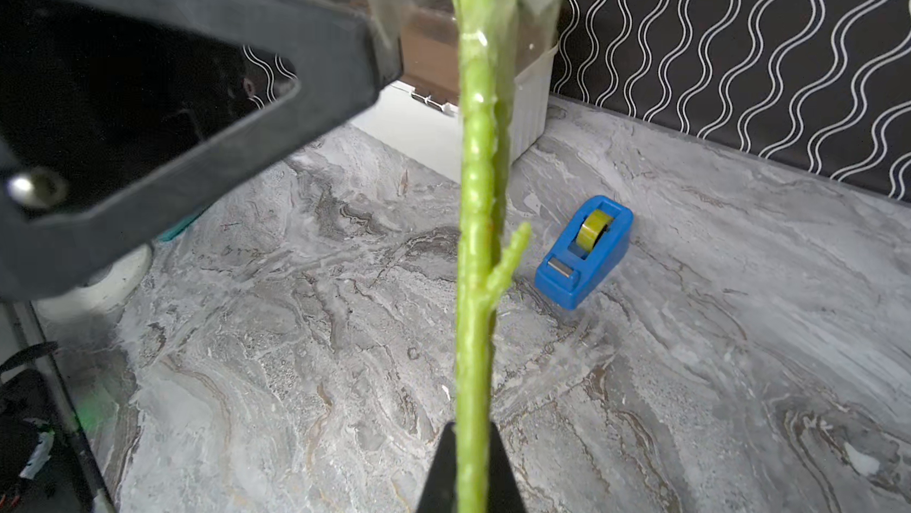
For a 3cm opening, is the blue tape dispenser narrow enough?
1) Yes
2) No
2) No

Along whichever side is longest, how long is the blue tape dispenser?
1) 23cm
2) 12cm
2) 12cm

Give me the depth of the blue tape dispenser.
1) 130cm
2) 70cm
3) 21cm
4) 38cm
4) 38cm

